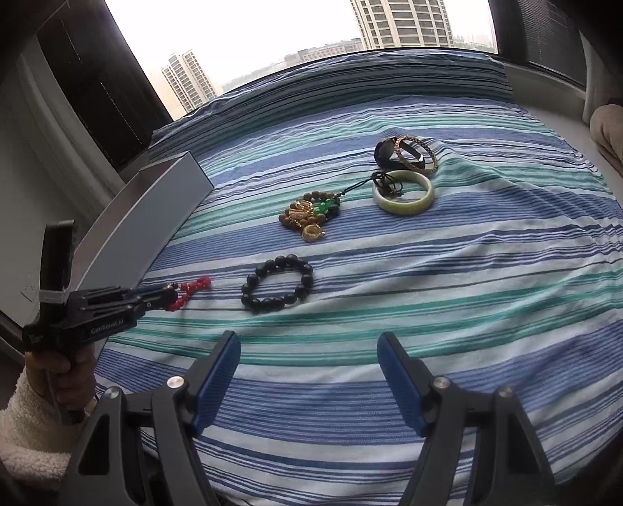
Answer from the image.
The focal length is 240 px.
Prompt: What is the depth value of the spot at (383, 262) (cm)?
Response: 22

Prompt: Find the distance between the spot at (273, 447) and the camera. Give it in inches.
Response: 6

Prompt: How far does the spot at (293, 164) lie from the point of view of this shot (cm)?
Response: 39

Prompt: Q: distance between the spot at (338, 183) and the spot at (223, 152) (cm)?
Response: 42

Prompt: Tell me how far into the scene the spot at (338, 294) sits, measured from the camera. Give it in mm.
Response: 215

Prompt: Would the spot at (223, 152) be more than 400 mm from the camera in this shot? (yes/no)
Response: Yes.

